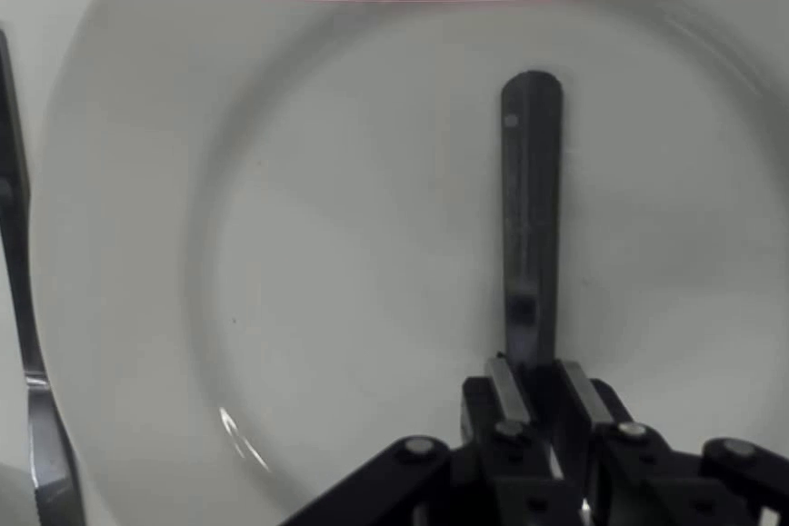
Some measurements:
Length of the fork (longest side) (cm)? Use a full sentence. Answer: The true length of the fork, not its pixel size, is 7.8 cm.
the fork how wide
I need it in cm. Use a full sentence. Answer: The physical width of the fork comes out to 1.5 cm.
How much distance separates the camera from the knife (cm)? Use a full sentence. Answer: The distance from the camera to the knife comes out to 20.5 cm.
Farther one, the plate or the fork? Use a full sentence. Answer: Of the two, the plate and the fork, the farther is the plate.
Tell me the distance between the plate at (122, 272) and the fork at (532, 209). I need it in cm. Use a full sentence. Answer: The Euclidean distance from the plate to the fork measures 12.5 cm.
